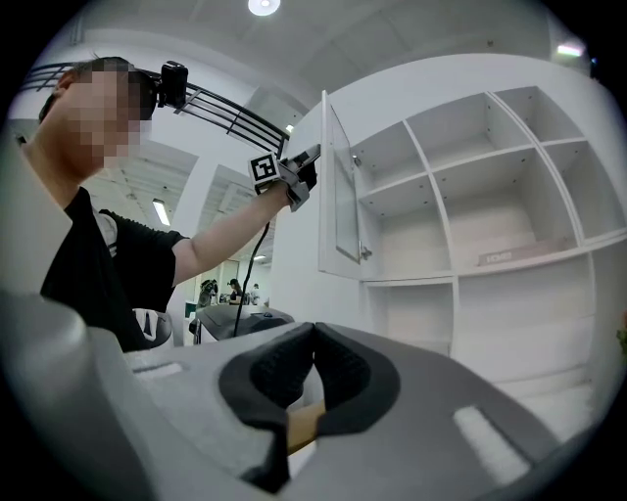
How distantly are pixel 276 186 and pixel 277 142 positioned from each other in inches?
97.87

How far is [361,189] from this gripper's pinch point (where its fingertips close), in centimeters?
59.1

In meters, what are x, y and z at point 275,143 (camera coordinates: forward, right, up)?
(2.088, -0.628, 1.767)

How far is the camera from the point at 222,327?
1.840 feet

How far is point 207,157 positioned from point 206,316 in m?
1.494

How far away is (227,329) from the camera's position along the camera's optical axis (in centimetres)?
55.9

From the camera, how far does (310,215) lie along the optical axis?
1202 mm

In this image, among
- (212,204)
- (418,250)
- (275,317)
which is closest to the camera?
(418,250)

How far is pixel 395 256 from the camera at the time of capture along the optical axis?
0.628 m

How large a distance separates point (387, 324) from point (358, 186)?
2.017 feet

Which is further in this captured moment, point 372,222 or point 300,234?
point 300,234

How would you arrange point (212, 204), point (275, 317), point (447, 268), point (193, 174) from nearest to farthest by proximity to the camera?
point (447, 268), point (275, 317), point (193, 174), point (212, 204)

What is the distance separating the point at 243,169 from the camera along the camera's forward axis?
144.0 cm

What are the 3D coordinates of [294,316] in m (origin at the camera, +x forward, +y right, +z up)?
(1.085, -0.151, -0.521)

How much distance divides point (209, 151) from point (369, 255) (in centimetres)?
178.8

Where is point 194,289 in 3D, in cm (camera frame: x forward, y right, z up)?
(383.0, -376.7, -124.4)

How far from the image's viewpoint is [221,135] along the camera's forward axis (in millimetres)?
1263

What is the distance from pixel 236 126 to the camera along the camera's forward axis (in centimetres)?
166.3

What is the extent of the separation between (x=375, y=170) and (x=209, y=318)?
1.204 m

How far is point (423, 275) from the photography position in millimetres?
345

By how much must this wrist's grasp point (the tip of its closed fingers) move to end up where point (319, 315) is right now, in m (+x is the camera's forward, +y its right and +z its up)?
(0.794, 0.046, -0.371)

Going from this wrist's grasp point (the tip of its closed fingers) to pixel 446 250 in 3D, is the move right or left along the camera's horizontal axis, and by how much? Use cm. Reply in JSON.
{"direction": "right", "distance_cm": 53.7}

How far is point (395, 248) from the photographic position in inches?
24.98

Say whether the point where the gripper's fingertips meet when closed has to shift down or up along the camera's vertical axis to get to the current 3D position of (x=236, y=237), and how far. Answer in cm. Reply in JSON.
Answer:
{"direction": "up", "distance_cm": 8.2}

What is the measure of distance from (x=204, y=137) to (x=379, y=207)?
1.855m

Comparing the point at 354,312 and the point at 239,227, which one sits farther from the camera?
the point at 354,312
